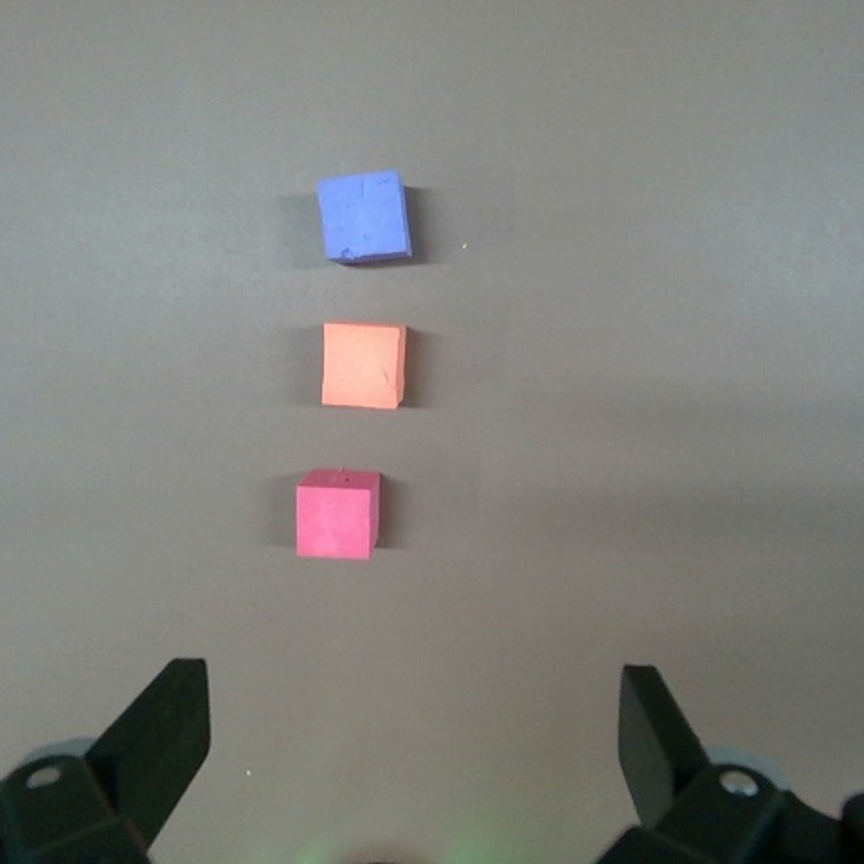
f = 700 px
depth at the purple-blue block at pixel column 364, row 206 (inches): 20
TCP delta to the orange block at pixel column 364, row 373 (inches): left by 3, up by 3, forward by 15
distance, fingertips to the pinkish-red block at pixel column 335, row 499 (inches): 16
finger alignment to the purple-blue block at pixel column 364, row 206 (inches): left by 2, up by 8
